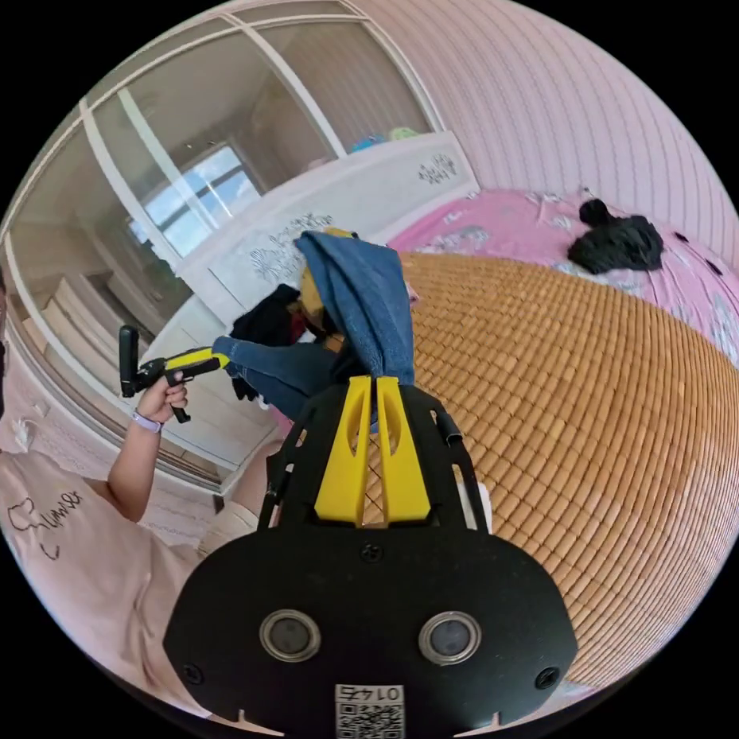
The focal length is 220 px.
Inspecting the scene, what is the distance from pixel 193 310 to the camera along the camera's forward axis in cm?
92.9

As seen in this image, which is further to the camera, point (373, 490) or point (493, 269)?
point (493, 269)

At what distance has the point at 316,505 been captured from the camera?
0.193 ft

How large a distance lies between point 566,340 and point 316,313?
73.3 centimetres

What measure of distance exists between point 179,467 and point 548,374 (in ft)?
6.738

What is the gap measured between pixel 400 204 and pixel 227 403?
1627 mm

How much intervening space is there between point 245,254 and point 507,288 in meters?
1.102

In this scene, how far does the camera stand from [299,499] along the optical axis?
6.0 centimetres

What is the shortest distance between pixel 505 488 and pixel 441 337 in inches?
16.34

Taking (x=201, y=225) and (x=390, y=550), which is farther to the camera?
(x=201, y=225)

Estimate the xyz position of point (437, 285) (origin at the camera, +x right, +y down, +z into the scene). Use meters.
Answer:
(0.248, -0.312, 0.771)

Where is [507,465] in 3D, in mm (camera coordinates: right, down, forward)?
(250, 172, 335)

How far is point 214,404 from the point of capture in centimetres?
120.7

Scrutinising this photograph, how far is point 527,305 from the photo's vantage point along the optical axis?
528 millimetres

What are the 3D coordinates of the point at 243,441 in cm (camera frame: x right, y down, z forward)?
(-89.1, 50.4, 138.7)

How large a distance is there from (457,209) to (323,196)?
863 millimetres

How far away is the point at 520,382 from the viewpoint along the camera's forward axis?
41.9 centimetres

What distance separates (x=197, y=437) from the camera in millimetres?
1202

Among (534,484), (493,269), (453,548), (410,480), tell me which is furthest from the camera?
(493,269)

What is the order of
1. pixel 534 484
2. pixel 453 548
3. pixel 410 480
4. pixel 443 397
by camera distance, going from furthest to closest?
pixel 443 397, pixel 534 484, pixel 410 480, pixel 453 548

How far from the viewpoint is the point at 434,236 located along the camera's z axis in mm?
1058

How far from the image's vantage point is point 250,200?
819mm

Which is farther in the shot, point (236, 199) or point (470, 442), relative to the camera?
point (236, 199)
